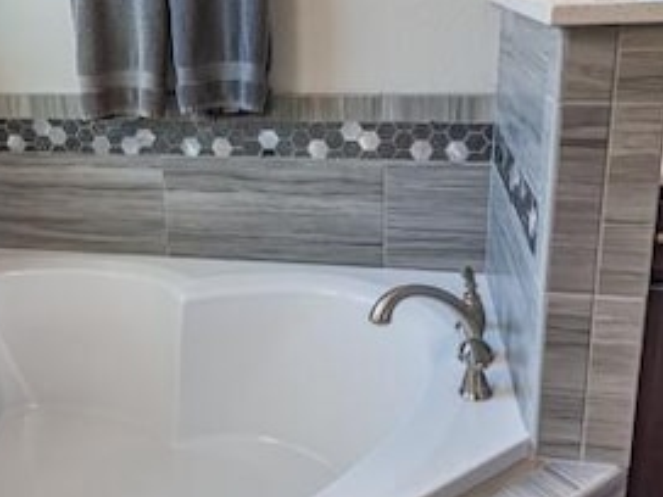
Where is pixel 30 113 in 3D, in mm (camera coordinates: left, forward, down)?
(772, 2092, -346)

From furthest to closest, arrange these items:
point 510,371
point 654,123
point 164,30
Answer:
point 164,30 > point 510,371 > point 654,123

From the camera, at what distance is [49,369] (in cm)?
207

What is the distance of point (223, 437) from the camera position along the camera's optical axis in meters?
1.98

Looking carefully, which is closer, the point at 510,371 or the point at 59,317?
the point at 510,371

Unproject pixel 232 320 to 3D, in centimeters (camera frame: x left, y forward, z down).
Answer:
(23, 196, 17)

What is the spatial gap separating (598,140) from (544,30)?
20cm

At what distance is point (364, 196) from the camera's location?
6.70 feet

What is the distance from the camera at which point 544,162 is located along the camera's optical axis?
134cm

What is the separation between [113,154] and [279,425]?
784 mm

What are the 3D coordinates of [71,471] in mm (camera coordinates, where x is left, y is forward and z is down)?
(589, 1867, 504)

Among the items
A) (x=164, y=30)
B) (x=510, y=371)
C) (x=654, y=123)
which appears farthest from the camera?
(x=164, y=30)

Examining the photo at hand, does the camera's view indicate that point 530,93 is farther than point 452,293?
No

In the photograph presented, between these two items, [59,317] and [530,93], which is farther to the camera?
[59,317]

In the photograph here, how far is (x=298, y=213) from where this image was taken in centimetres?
207

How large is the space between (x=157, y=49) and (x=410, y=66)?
22.7 inches

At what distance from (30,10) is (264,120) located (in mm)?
644

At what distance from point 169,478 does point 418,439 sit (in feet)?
2.38

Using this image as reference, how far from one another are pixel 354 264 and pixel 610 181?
34.7 inches

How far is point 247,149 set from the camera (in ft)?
6.69

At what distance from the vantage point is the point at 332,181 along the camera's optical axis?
80.2 inches

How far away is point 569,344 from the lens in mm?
1393

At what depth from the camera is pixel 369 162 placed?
2.01m
